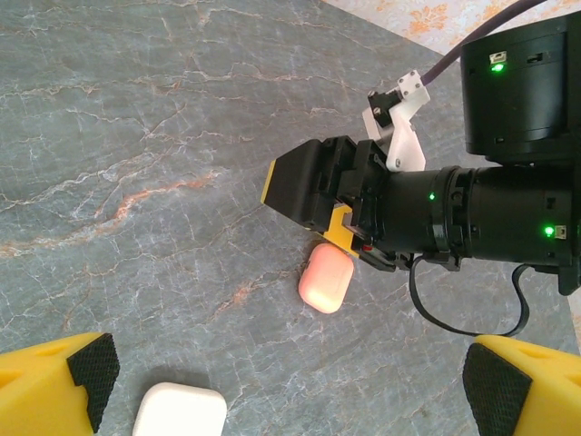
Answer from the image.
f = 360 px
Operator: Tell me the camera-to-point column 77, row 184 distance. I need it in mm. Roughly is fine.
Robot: 254mm.
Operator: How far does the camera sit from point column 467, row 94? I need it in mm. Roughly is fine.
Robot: 184mm.
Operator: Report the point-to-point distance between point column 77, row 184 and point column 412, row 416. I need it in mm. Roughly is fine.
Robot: 372mm.
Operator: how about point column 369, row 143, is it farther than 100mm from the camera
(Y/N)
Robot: Y.
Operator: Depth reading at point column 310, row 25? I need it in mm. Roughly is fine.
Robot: 408mm.
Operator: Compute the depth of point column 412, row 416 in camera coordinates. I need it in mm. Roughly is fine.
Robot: 358mm.
